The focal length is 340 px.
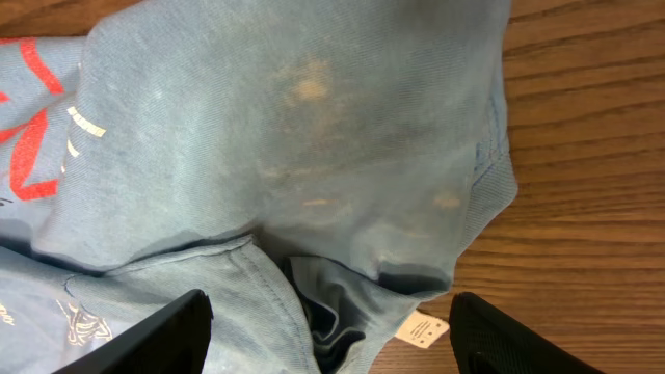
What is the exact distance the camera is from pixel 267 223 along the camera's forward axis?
0.539 ft

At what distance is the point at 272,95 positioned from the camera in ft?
0.433

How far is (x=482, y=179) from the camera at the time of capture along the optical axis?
14.4cm

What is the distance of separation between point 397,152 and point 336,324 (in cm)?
10.4

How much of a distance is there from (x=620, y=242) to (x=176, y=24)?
0.695ft

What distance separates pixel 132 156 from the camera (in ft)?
0.489

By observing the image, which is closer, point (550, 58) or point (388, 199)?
point (550, 58)

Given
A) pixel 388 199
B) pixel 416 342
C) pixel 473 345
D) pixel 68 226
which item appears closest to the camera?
pixel 473 345

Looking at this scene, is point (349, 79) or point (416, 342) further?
point (416, 342)

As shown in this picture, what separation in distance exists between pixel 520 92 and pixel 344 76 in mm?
67

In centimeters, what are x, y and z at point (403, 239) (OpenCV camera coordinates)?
(3.5, 2.6, 16.0)

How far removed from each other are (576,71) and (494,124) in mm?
33

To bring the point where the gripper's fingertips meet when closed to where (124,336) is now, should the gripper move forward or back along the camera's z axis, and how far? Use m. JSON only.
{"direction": "back", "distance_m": 0.029}

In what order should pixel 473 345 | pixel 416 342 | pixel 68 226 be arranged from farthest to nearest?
pixel 416 342
pixel 68 226
pixel 473 345

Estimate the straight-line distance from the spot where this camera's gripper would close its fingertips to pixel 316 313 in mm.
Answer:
97

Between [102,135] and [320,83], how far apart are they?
99 mm

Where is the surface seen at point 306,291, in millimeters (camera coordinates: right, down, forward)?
(-12, 55, 176)

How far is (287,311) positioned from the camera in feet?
0.580

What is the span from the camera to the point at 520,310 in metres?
0.181

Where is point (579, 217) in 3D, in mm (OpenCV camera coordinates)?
(112, 14, 150)

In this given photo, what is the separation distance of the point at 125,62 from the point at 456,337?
0.151 meters

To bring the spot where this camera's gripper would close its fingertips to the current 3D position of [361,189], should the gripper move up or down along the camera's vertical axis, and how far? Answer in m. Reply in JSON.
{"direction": "up", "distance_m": 0.033}

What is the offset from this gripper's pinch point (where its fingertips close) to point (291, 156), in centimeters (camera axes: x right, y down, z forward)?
(-1.6, -4.7, 4.8)

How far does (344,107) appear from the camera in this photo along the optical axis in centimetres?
13.2

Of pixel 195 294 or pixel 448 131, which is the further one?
pixel 448 131

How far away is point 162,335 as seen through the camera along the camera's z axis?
6.9 centimetres

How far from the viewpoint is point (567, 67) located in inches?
4.80
